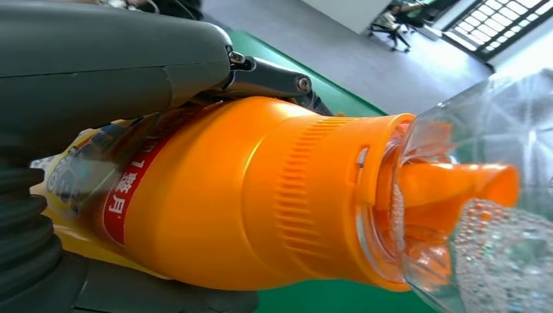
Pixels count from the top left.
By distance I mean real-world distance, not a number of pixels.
straight-line distance point [302, 299] to point [362, 290] - 76 mm
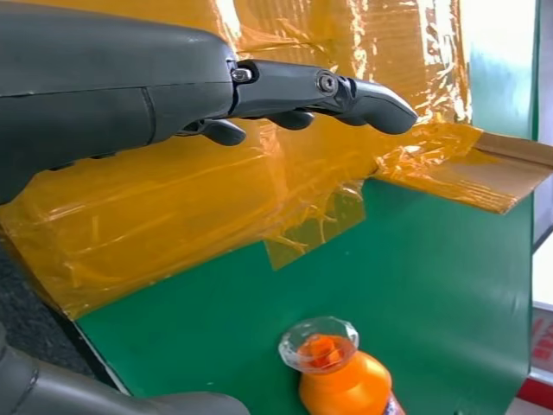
straight-line distance point [134, 221] to point [59, 244] - 38 mm
